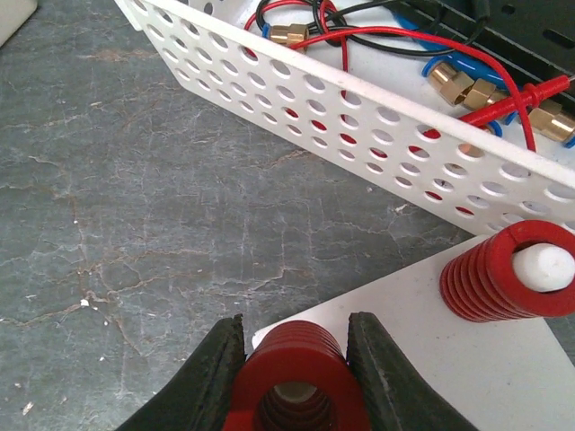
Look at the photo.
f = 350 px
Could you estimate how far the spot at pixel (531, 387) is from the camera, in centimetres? It's roughly 14.0 cm from the lens.
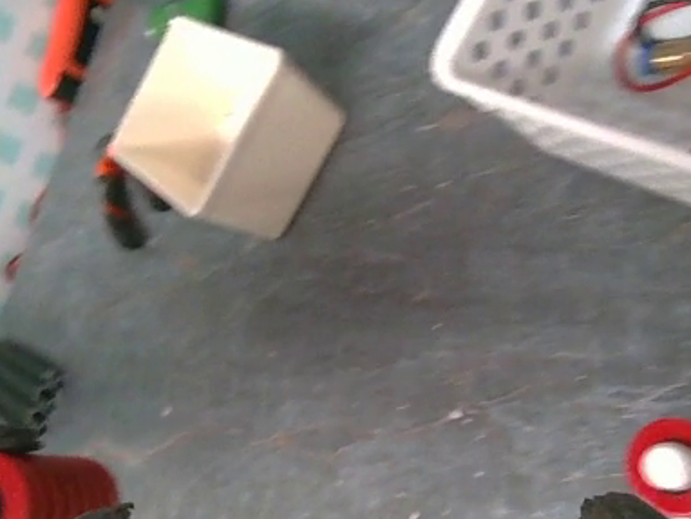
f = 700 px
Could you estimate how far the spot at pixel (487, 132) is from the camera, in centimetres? It's roughly 38.1 cm from the lens.
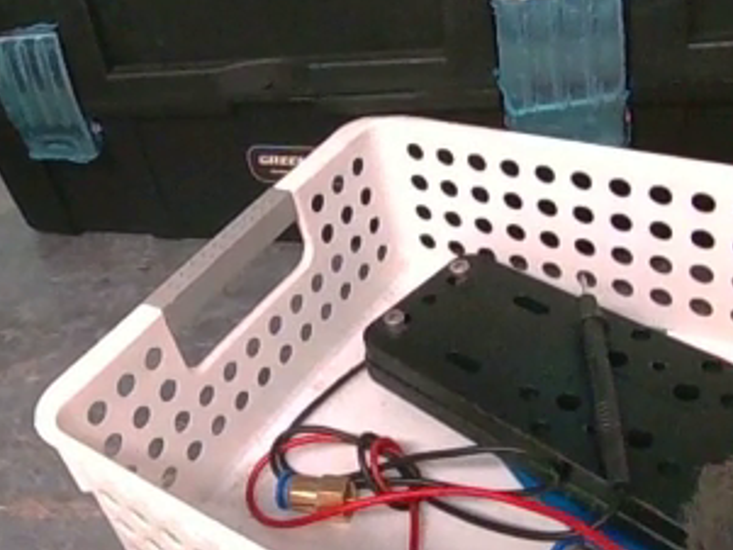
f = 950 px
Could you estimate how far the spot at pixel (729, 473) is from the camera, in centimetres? It's roughly 9.6 cm from the lens.
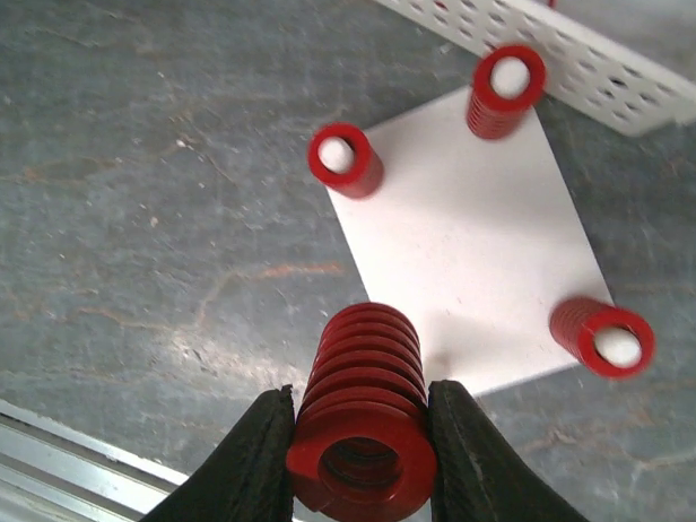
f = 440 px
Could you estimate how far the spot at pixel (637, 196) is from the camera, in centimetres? It's roughly 23.5 cm from the lens.
